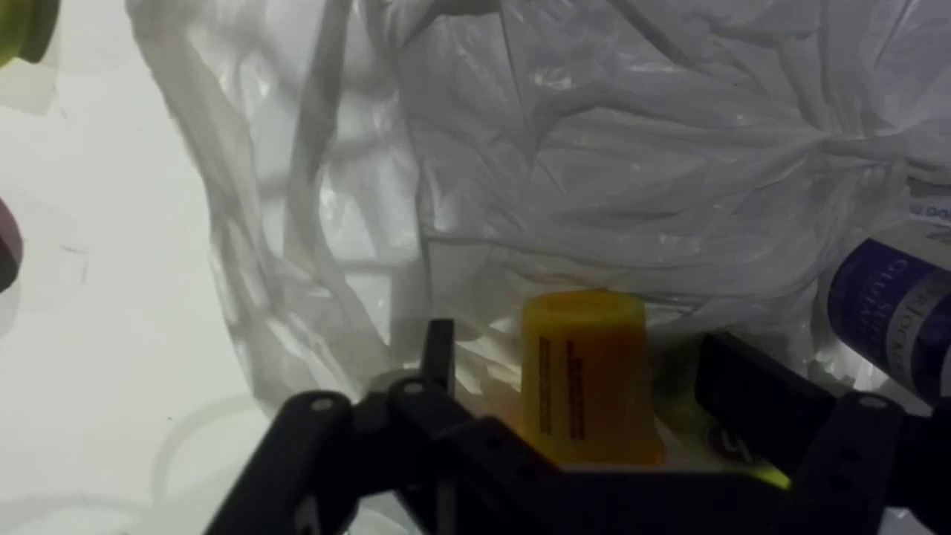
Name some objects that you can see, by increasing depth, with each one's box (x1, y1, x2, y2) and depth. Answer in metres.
- purple and white bottle: [825, 222, 951, 403], 0.149 m
- yellow green object: [521, 291, 665, 465], 0.157 m
- white plastic bag: [129, 0, 951, 406], 0.161 m
- yellow green object: [655, 350, 790, 489], 0.187 m
- dark red round object: [0, 200, 23, 291], 0.197 m

